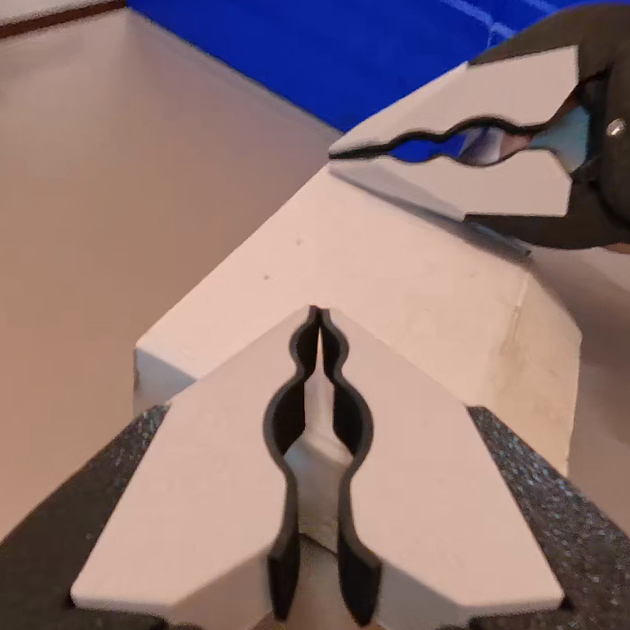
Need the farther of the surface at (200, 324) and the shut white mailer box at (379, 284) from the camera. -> the shut white mailer box at (379, 284)
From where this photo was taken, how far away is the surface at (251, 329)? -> 16.7 centimeters
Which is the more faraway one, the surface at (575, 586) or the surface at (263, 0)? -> the surface at (263, 0)
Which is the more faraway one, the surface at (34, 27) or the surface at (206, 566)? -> the surface at (34, 27)
